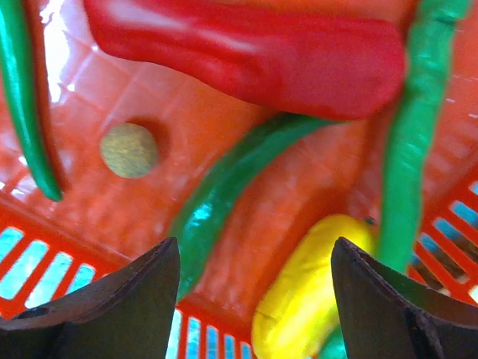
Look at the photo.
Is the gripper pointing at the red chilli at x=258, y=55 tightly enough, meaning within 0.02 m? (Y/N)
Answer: N
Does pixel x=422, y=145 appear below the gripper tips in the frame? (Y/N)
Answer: N
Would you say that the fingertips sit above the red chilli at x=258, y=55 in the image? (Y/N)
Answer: N
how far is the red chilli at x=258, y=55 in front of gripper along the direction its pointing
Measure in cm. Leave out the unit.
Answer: 5.8
